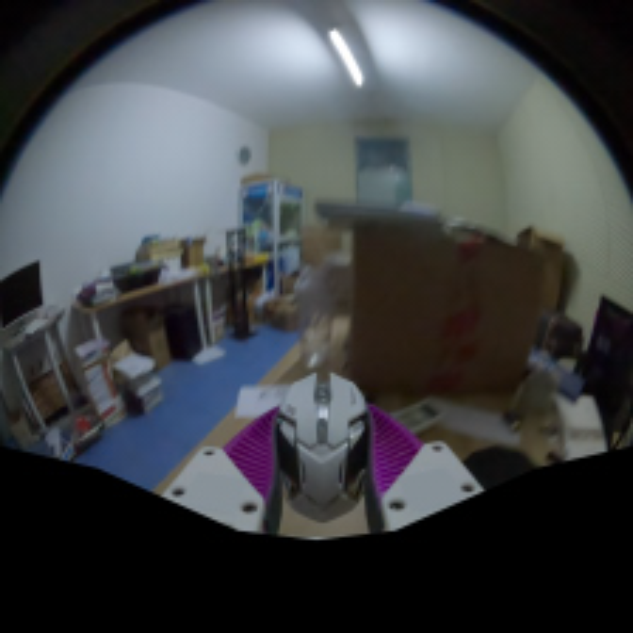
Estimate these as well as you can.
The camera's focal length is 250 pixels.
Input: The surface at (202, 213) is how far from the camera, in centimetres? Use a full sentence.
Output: Measured from the camera, the surface at (202, 213) is 261.8cm away.
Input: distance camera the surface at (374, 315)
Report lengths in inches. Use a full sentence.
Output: The depth of the surface at (374, 315) is 16.4in.
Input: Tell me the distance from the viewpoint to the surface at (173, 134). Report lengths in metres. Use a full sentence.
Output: Seen from the camera, the surface at (173, 134) lies at a depth of 1.791m.
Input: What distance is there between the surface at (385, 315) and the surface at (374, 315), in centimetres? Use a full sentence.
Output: distance from the surface at (385, 315) to the surface at (374, 315) is roughly 2.0cm
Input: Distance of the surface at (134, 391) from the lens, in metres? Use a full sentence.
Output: In this image, the depth of the surface at (134, 391) is roughly 1.225m.
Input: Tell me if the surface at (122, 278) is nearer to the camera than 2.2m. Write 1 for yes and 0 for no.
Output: 1
